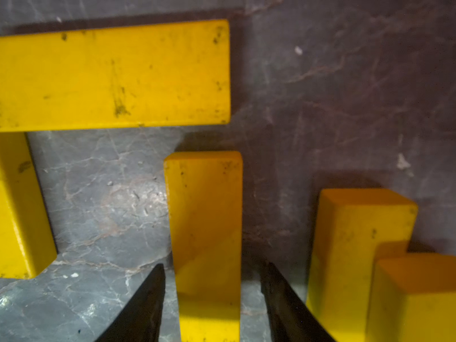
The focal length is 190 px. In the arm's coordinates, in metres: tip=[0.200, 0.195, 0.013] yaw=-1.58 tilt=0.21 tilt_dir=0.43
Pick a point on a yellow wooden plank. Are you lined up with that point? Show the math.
Yellow wooden plank: pixel (429, 303)
Where the gripper would land: (213, 276)
Gap right in the image ≈ 0.073 m
Gap up in the image ≈ 0.018 m, ignoring height (the point only appears below the landing spot because of the viewpoint)
Image right, in the arm's axes = (cos(yaw), sin(yaw)) = (cos(-1.58), sin(-1.58)) = (-0.009, -1.000)
Image up, in the arm's axes = (-sin(yaw), cos(yaw)) = (1.000, -0.009)
Move = gap right * image right + gap up * image up = 0.073 * (-0.009, -1.000) + 0.018 * (1.000, -0.009) = (0.017, -0.073) m
Goal = tip + move = (0.200, 0.195) + (0.017, -0.073) = (0.217, 0.122) m
Length of the move = sqrt(0.017^2 + (-0.073)^2) = 0.075 m
Lined up (within 0.02 m)? 0.075 >= 0.02, so no
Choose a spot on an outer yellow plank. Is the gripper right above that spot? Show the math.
Outer yellow plank: pixel (203, 176)
Where the gripper would land: (213, 276)
Gap right in the image ≈ -0.003 m
Gap up in the image ≈ 0.052 m
Image right, in the arm's axes = (cos(yaw), sin(yaw)) = (cos(-1.58), sin(-1.58)) = (-0.009, -1.000)
Image up, in the arm's axes = (-sin(yaw), cos(yaw)) = (1.000, -0.009)
Move = gap right * image right + gap up * image up = -0.003 * (-0.009, -1.000) + 0.052 * (1.000, -0.009) = (0.052, 0.003) m
Goal = tip + move = (0.200, 0.195) + (0.052, 0.003) = (0.252, 0.198) m
Length of the move = sqrt(0.052^2 + 0.003^2) = 0.052 m
Lined up (within 0.02 m)? 0.052 >= 0.02, so no
